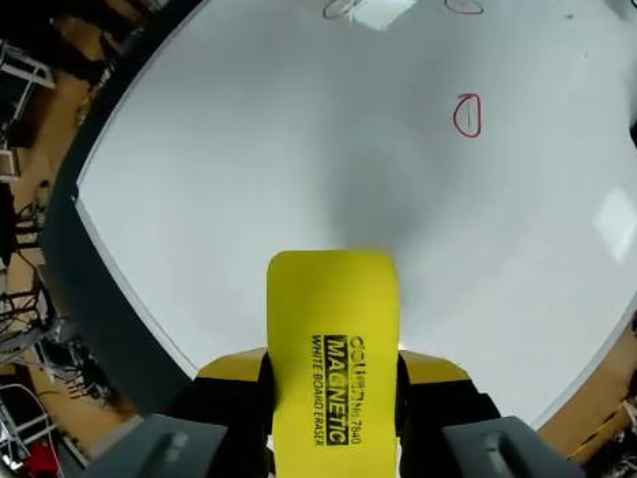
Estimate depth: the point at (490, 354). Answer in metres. About 0.189 metres
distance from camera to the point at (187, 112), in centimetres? About 23.6 centimetres
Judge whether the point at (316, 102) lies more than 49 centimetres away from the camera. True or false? False
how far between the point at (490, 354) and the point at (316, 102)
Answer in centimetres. About 24.8 centimetres
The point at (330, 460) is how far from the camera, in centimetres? About 8.3 centimetres
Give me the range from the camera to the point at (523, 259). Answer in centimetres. About 18.0 centimetres
